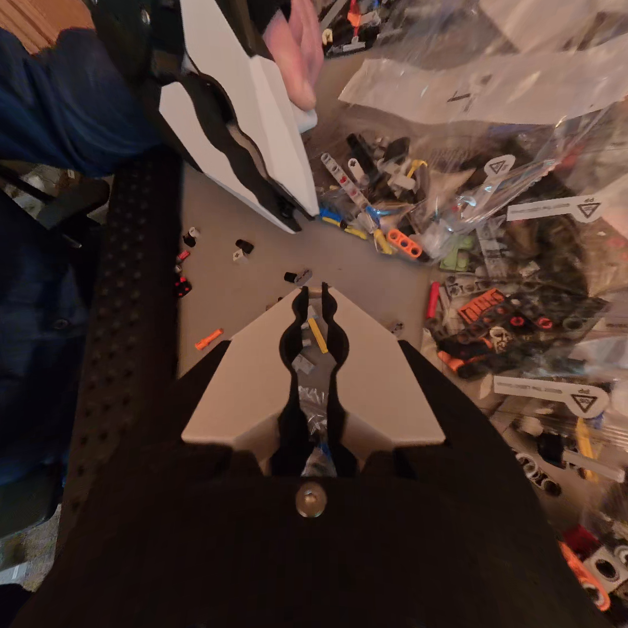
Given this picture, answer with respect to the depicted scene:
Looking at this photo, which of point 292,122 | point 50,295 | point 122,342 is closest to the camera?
point 292,122

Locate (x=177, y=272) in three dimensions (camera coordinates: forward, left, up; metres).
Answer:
(0.266, 0.135, 0.041)

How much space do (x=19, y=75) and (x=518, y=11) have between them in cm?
45.8

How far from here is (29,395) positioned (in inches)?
10.99

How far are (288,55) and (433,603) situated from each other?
194mm

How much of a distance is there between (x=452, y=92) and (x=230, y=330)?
236 millimetres

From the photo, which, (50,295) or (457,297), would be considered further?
(50,295)

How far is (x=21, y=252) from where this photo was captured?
28.2cm

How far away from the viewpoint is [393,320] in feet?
0.576

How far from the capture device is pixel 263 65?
0.110 metres

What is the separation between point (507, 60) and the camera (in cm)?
14.8

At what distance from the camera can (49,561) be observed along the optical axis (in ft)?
3.538

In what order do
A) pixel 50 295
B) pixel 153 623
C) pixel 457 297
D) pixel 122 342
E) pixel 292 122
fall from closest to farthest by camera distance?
pixel 153 623, pixel 292 122, pixel 457 297, pixel 122 342, pixel 50 295

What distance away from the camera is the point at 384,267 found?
19.0cm

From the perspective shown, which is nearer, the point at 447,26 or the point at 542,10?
the point at 542,10

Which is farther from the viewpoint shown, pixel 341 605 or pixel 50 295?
pixel 50 295

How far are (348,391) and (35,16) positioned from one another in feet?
2.582

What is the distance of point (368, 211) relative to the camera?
0.605ft

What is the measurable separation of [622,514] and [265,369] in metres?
0.157

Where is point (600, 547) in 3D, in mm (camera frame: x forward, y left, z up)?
(91, -98, -80)

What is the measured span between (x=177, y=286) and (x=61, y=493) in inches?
15.00

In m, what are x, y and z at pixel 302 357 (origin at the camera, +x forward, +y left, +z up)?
(0.186, 0.008, -0.030)

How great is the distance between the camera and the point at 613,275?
4.77 inches
